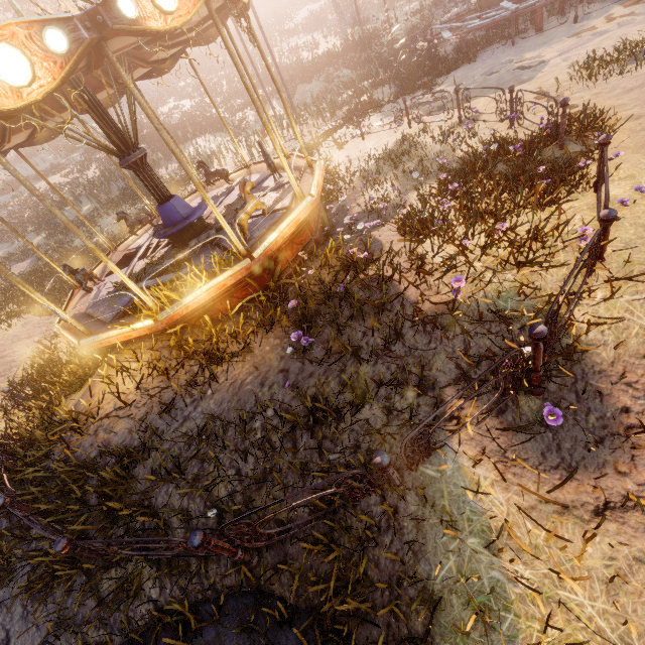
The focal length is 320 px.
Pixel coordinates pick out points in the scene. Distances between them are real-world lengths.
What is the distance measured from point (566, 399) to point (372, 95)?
1906 cm

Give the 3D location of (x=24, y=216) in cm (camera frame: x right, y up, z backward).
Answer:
(-2034, 726, -2203)

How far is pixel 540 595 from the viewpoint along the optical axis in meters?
2.70

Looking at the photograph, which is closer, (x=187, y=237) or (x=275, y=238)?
(x=275, y=238)

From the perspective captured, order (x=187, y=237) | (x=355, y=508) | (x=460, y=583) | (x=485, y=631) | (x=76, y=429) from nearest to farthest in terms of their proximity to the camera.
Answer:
(x=485, y=631) → (x=460, y=583) → (x=355, y=508) → (x=76, y=429) → (x=187, y=237)

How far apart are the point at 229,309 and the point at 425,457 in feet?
14.9

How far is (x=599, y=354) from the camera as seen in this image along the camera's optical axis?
3.88 m

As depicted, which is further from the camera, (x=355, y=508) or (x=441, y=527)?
(x=355, y=508)

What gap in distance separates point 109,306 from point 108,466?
4152 mm

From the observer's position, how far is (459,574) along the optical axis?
9.41ft

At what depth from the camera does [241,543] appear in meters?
3.46

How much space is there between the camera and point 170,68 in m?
9.37

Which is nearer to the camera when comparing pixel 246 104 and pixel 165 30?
pixel 165 30

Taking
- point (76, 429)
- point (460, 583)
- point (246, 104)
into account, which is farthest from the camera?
point (246, 104)

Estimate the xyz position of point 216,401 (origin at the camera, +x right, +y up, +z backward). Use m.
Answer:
(-1.71, -1.27, -5.20)

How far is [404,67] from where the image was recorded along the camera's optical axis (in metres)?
17.6

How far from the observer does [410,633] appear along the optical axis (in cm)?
290

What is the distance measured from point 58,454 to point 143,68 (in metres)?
8.87

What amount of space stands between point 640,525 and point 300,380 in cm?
383

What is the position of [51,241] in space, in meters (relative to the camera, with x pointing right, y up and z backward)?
(-14.42, 4.32, -17.19)

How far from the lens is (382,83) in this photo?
16.2 meters

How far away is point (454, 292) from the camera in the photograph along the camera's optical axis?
4.29 meters

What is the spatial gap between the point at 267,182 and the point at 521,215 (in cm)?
662
